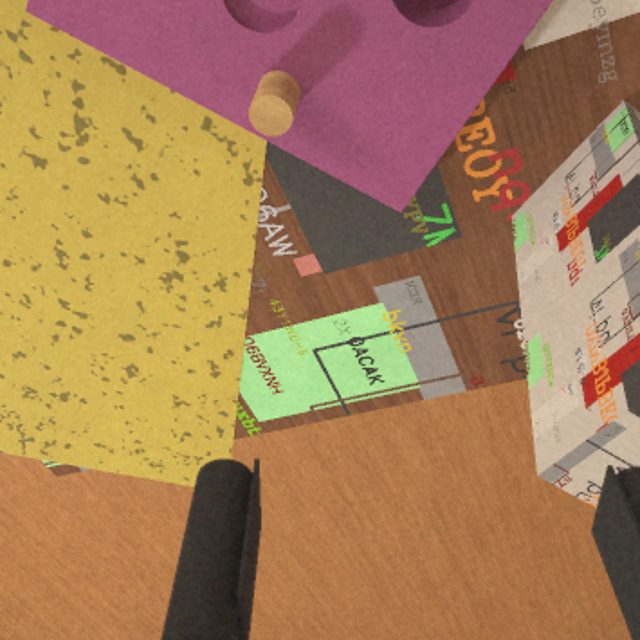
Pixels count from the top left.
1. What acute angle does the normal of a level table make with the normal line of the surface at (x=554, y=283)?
90°
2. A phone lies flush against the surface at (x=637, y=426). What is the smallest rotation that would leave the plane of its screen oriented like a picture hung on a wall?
90°
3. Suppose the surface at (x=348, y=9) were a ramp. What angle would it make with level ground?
0°
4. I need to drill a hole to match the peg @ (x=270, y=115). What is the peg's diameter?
0.7 in
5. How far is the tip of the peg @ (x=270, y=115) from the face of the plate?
0.9 in
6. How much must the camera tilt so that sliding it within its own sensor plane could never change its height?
40°
